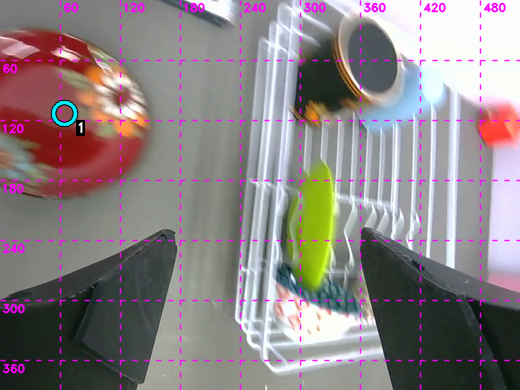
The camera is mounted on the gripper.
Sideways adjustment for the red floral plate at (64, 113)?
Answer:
Left by 19.6 cm
